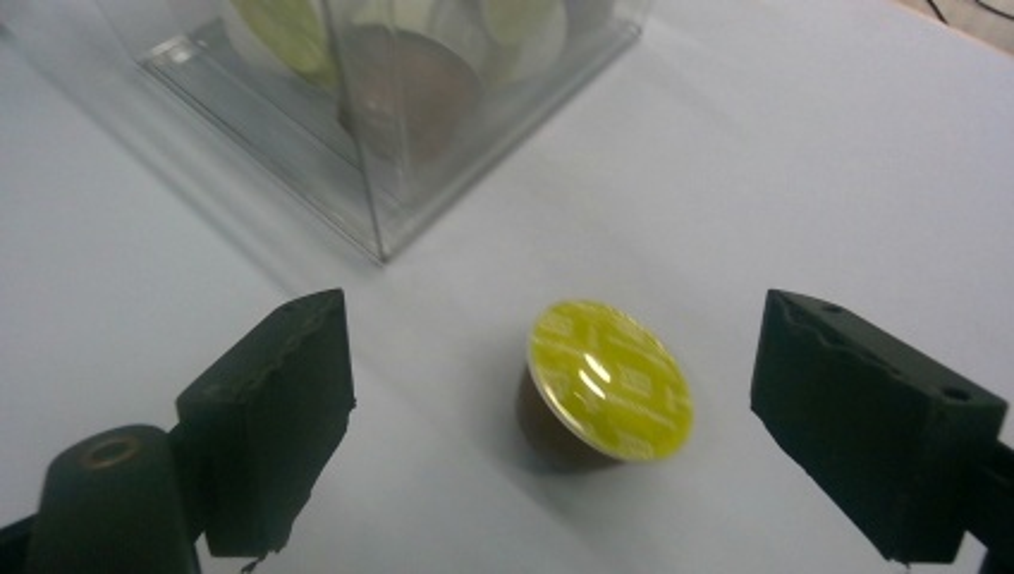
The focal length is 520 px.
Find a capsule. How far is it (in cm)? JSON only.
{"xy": [611, 381], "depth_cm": 14.5}
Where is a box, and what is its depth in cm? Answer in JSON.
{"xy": [383, 108], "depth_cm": 15.4}
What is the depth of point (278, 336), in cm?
7.7
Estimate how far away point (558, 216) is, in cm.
21.4
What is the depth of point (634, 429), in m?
0.14
